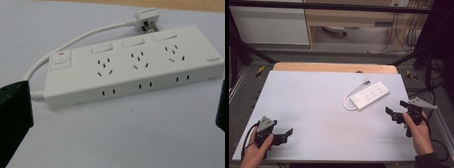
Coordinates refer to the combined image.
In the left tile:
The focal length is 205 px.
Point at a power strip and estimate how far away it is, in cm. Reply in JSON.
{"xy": [133, 68], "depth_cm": 24.7}
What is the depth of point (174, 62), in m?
0.24
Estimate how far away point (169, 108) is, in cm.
22.6
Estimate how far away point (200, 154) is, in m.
0.18
